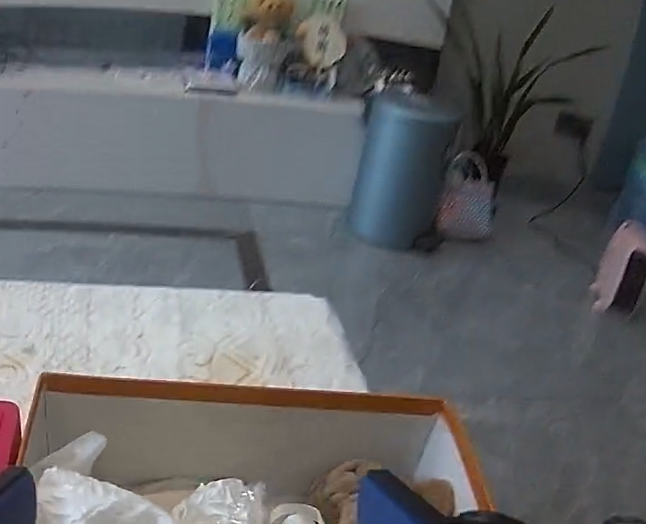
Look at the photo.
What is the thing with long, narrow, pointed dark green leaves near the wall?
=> It is a potted plant.
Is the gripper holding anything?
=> No, the gripper doesn't appear to be holding anything; its dark blue fingertips are apart over the open box.
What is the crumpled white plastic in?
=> An open box with an orange-brown rim
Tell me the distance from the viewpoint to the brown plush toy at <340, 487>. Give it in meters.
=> 0.44 m
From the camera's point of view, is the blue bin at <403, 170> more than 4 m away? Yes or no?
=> No
